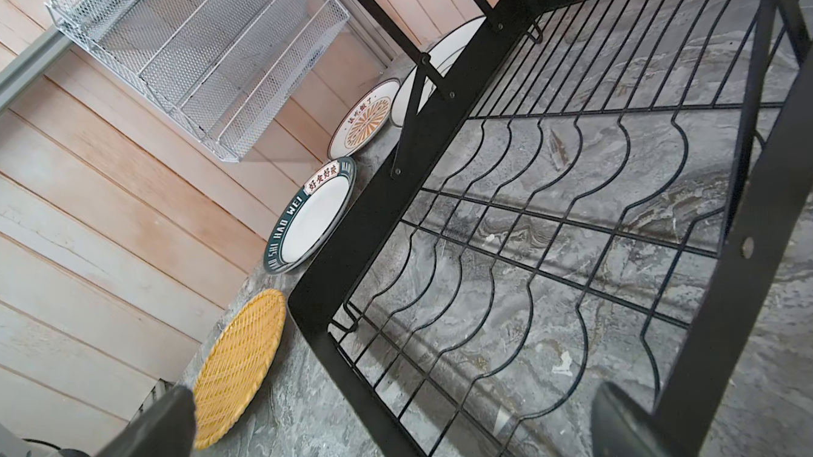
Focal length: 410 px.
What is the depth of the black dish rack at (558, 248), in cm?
30.3
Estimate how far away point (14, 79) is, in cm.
57.9
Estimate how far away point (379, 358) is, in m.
0.35
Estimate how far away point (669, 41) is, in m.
0.33
